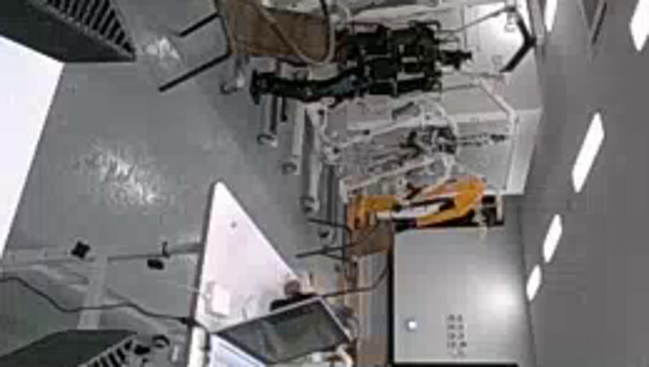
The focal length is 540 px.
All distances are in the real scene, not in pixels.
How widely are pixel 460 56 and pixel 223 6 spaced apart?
1710 millimetres

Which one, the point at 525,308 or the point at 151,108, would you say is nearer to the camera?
the point at 151,108

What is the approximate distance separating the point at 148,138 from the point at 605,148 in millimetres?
4182

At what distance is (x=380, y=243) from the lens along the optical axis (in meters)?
4.872

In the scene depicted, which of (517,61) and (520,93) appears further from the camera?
(520,93)

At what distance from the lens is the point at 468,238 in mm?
8365

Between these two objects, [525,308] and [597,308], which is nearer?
[597,308]

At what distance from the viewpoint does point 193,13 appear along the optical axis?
277.6cm

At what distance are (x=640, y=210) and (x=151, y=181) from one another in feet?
12.229

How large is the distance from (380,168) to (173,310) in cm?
376.5

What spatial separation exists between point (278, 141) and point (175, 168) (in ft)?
5.308

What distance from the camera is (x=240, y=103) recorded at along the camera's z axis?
3.362 m

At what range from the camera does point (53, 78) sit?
60.1 centimetres

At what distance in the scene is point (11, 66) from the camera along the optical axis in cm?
54.1

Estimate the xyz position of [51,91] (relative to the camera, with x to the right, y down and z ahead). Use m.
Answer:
(-0.301, -0.102, 0.596)

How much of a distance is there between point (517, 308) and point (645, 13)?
5.209m

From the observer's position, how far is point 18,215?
5.219 ft

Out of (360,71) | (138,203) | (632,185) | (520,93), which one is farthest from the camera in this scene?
(520,93)

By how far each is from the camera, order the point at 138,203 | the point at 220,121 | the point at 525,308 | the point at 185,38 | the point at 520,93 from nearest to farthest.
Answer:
the point at 138,203 < the point at 185,38 < the point at 220,121 < the point at 520,93 < the point at 525,308

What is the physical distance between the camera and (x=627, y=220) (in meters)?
4.462

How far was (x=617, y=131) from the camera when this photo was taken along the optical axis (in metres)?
4.564

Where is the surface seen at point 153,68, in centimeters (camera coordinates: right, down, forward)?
(-74.7, -50.2, 236.9)

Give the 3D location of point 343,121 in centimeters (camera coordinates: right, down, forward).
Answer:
(19.3, -64.9, 566.6)
